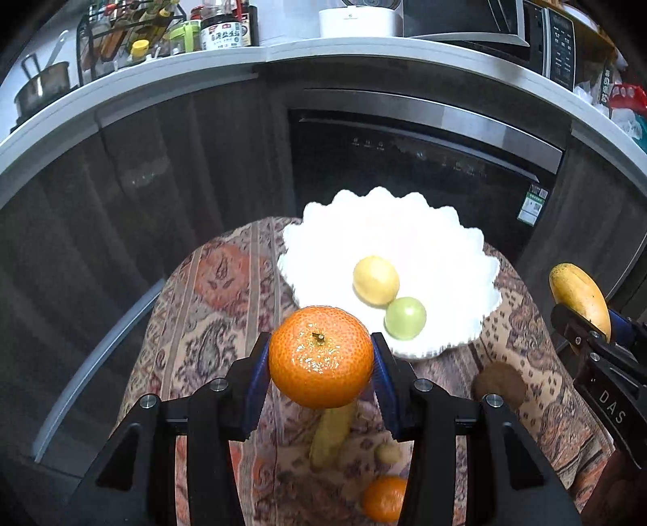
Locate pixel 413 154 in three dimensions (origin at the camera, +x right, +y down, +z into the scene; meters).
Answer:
(0.187, -0.240, 0.429)

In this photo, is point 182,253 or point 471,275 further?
point 182,253

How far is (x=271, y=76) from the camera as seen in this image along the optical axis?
435mm

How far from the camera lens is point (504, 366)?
0.647ft

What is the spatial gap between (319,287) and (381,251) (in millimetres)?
127

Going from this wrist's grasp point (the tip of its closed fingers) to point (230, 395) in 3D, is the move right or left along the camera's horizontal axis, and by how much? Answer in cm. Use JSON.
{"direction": "left", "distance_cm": 2.9}

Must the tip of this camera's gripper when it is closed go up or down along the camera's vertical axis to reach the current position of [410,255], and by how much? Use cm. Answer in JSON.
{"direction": "up", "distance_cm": 6.4}

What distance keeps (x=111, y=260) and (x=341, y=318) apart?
42.1cm

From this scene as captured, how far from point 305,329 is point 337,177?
1.750ft

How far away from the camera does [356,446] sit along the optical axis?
19.8cm

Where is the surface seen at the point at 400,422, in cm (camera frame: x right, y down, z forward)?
(2.4, 4.4, 6.2)

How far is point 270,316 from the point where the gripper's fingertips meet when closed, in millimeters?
191

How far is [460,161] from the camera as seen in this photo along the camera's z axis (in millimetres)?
385

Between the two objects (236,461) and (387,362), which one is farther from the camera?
(236,461)

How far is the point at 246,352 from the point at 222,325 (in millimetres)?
53

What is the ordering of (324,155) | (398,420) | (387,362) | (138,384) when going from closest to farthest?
(398,420) < (387,362) < (138,384) < (324,155)

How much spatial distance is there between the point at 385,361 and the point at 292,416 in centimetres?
18.2

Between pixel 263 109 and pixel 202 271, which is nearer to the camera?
pixel 202 271

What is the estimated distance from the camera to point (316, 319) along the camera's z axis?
99 mm

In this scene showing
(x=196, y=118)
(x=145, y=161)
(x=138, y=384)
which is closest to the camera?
(x=138, y=384)

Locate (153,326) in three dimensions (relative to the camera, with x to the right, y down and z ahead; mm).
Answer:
(-241, 75, 295)

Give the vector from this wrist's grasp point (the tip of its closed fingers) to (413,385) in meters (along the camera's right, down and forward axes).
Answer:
(0.031, 0.002, -0.058)

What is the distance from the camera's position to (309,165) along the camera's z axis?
22.66 inches

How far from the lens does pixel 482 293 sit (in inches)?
10.40

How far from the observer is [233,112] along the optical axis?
420 mm

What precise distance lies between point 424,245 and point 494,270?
0.122 meters

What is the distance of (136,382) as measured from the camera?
232 millimetres
